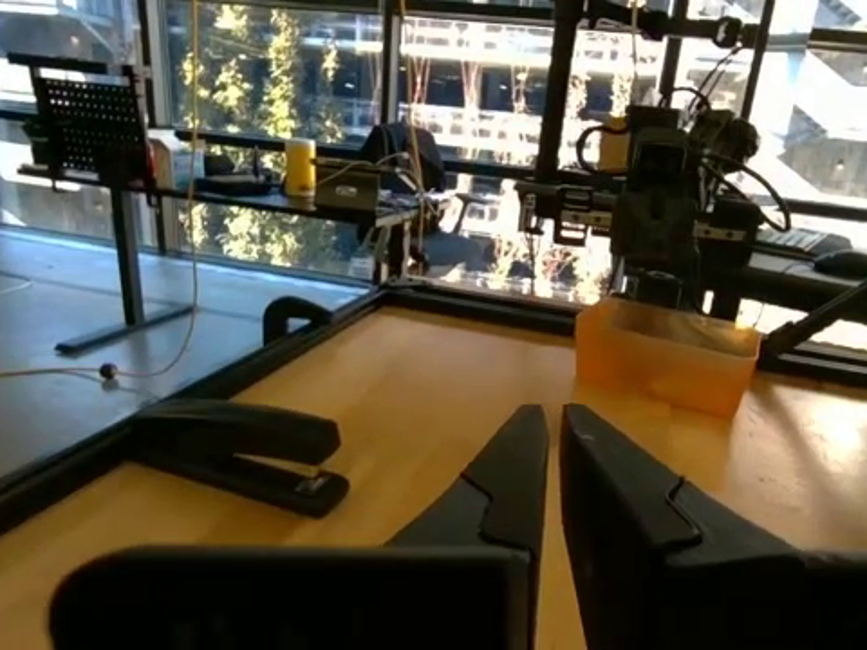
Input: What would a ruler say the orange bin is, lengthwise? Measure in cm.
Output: 17.8 cm
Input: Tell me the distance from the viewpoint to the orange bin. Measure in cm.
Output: 59.1 cm
